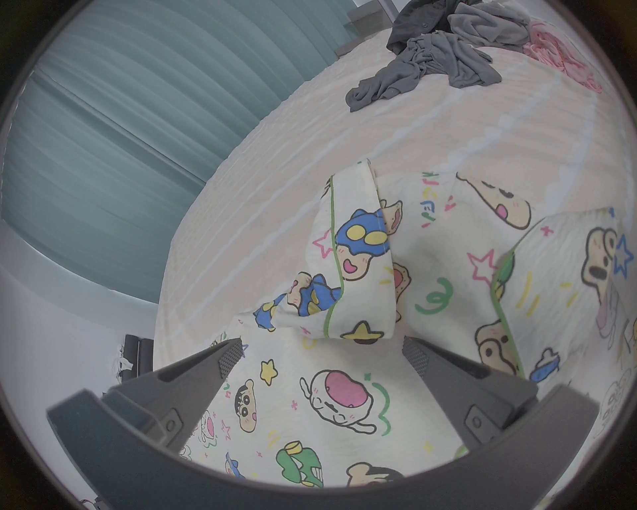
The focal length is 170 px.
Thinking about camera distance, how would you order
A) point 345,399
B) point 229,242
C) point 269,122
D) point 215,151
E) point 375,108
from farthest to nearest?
point 215,151, point 269,122, point 229,242, point 375,108, point 345,399

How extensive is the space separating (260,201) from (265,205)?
25 millimetres

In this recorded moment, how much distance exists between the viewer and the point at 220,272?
0.27m

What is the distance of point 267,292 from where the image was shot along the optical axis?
0.17 meters

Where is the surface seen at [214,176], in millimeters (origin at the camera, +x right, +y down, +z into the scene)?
(-533, -402, 752)

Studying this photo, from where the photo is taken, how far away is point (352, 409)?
0.09 metres

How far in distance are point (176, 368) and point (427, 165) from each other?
0.20 meters

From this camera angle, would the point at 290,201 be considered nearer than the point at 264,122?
Yes

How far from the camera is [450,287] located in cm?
8.2

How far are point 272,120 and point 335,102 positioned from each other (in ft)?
1.25

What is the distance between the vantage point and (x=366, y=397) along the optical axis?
0.278ft

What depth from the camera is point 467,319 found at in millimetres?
72

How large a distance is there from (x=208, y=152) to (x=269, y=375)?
1302 millimetres

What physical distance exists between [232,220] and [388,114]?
321 millimetres

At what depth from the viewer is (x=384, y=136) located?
6.55 inches

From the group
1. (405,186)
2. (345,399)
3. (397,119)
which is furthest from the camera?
(397,119)

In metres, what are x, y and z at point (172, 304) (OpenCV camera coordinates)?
(-0.429, 0.145, 0.400)

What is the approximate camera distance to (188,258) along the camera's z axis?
0.44 metres

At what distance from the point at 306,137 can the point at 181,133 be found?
1.10 meters

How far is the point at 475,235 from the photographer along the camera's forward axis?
0.08 m

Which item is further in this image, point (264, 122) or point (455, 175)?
point (264, 122)

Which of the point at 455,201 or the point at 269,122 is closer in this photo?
the point at 455,201

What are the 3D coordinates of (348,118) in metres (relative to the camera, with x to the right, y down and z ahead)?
(0.049, -0.220, 0.229)
